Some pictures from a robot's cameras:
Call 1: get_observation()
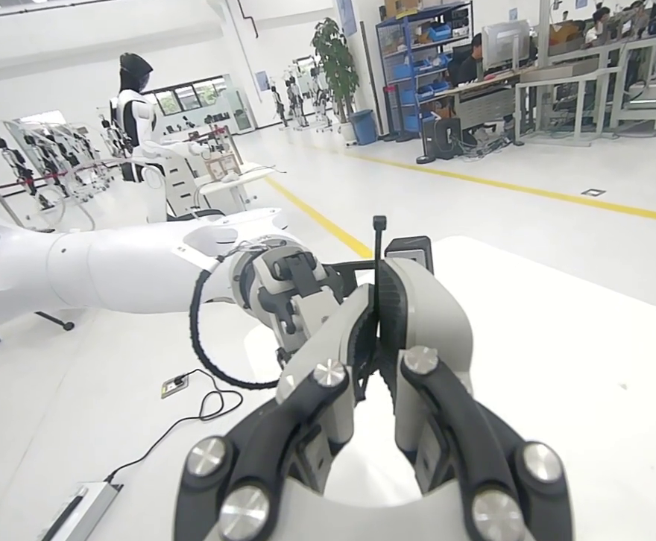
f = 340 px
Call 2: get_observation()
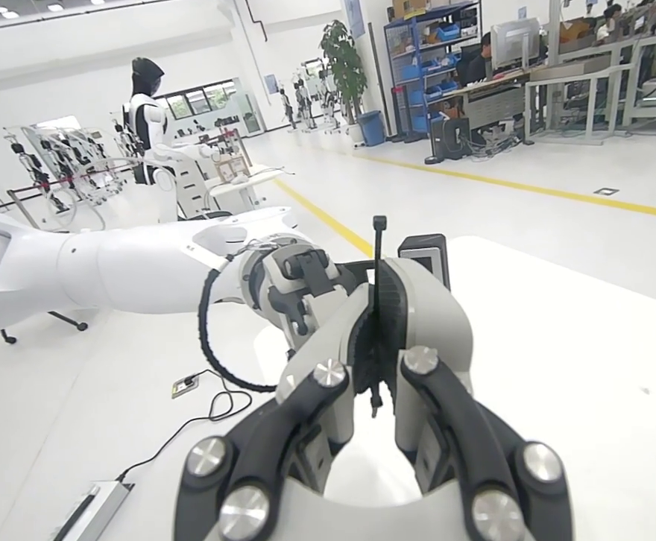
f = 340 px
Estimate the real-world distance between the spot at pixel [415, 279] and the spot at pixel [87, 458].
It comes to 1.89 meters.
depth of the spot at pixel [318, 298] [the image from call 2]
Approximately 0.18 meters.
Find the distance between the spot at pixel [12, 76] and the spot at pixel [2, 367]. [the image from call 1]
5.98 meters or so.
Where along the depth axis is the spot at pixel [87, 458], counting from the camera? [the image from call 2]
Estimated at 1.51 meters.
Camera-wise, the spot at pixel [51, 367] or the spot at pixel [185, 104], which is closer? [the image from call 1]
Closer: the spot at pixel [51, 367]
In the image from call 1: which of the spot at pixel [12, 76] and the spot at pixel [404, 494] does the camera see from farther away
Farther: the spot at pixel [12, 76]
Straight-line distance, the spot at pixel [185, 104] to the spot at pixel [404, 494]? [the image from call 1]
Around 7.53 meters, point to point.
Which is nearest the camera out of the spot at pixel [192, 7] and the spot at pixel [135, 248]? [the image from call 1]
It's the spot at pixel [135, 248].
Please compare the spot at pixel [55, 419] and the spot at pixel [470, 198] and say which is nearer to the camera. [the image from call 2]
Should be the spot at pixel [55, 419].
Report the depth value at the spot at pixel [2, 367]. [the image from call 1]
The spot at pixel [2, 367] sits about 2.37 meters away.
